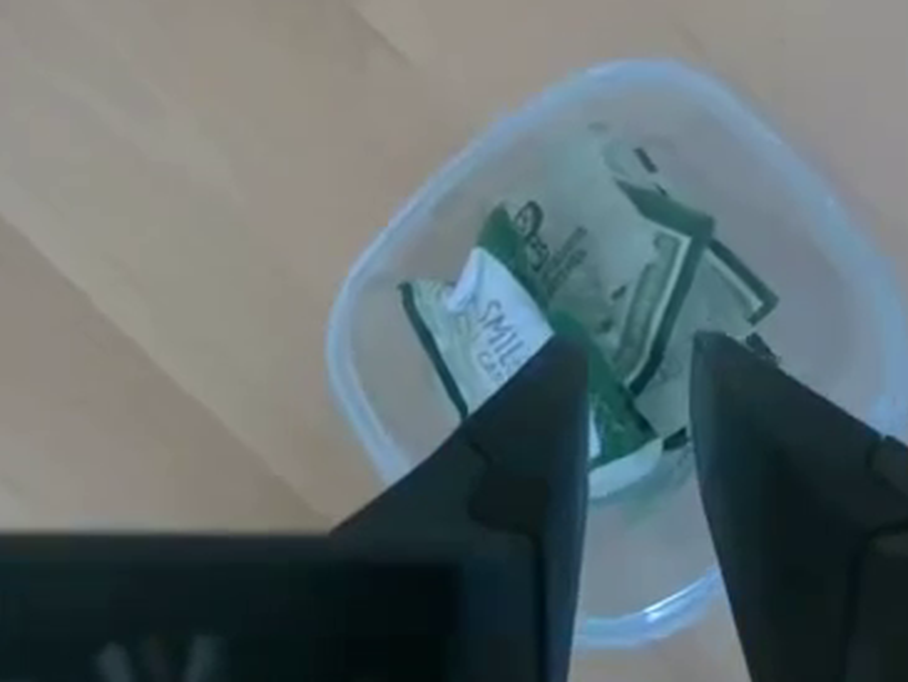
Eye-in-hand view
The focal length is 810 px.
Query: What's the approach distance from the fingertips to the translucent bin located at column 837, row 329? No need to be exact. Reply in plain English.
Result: Only counting the approach direction, the translucent bin located at column 837, row 329 is forward of the fingertip plane by 7 centimeters.
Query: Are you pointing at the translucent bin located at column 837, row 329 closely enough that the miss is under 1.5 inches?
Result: no
